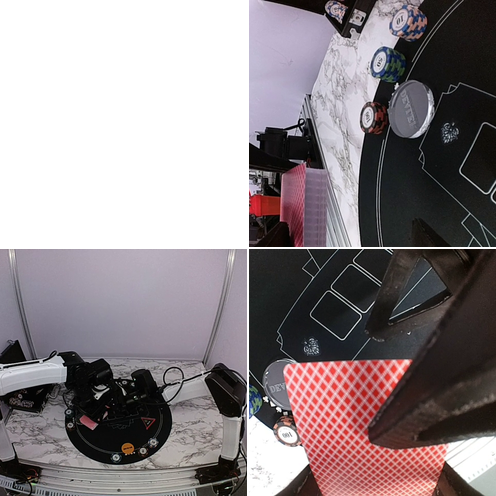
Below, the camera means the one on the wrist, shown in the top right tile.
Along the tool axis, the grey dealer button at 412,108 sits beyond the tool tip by 12 cm.
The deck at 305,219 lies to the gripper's left.
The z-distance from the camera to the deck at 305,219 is 9 cm.
